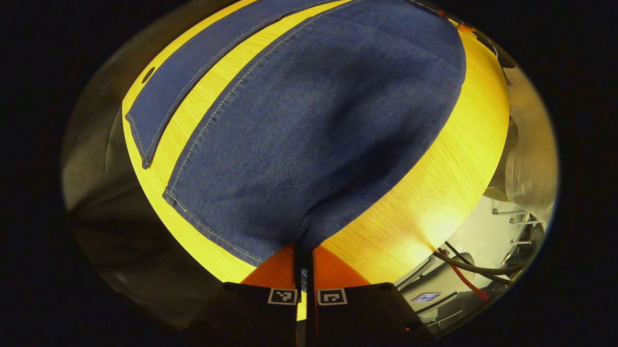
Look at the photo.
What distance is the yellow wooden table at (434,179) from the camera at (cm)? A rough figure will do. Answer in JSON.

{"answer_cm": 12}

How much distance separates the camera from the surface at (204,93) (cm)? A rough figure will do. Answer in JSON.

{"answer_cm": 14}

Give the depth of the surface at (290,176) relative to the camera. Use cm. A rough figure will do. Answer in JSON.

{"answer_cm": 14}

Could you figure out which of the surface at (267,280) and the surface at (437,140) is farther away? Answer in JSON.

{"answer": "surface at (437,140)"}

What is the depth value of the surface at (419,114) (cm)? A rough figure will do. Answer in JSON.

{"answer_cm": 12}

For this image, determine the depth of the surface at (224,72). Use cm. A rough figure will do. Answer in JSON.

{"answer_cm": 13}

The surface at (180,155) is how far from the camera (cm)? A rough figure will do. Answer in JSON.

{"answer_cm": 15}

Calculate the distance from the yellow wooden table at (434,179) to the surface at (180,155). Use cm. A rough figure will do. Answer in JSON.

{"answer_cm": 27}

